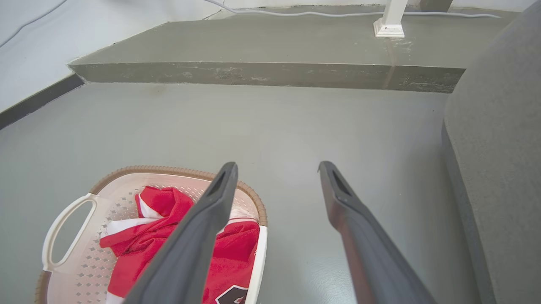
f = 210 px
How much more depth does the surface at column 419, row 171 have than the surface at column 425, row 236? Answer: About 2.5 inches.
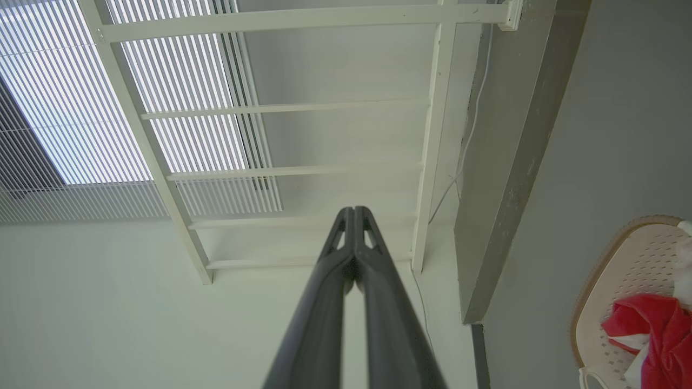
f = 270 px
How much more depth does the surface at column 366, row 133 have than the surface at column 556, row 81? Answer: About 18.2 inches.
